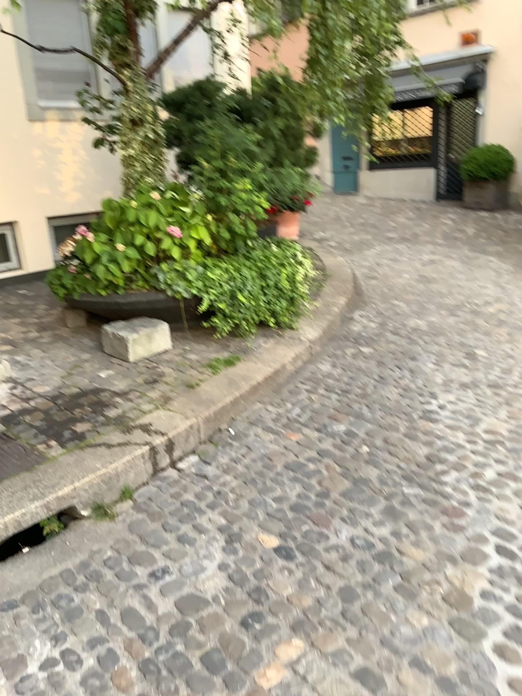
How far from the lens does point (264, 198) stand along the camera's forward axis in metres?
4.50

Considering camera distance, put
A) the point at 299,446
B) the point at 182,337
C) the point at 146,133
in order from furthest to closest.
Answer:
the point at 146,133 > the point at 182,337 > the point at 299,446

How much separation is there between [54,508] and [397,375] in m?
2.37

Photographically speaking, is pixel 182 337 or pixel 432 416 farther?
pixel 182 337

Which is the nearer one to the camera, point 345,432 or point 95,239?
point 345,432

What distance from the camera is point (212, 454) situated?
317cm

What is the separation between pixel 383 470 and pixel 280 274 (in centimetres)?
214

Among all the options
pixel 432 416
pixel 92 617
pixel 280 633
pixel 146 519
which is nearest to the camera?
pixel 280 633

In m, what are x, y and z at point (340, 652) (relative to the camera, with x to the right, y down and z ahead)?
(0.24, 0.96, 1.81)

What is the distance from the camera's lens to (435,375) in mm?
3947

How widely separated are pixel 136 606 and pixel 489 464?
1.77 meters

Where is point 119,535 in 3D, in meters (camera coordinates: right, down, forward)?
(-0.62, 0.82, 2.52)

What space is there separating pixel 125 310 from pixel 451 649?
11.9 ft

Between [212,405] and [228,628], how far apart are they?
168cm

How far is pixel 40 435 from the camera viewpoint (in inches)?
122

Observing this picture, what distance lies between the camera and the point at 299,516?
2529mm

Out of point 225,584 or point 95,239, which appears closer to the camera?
point 225,584

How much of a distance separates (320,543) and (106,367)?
2244 millimetres

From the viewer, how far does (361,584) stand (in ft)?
6.88

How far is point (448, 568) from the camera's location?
2.16 metres

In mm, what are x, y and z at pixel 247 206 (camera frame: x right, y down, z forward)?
(-108, -1025, 4273)

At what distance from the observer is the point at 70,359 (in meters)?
4.21

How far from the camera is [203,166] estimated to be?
431 cm
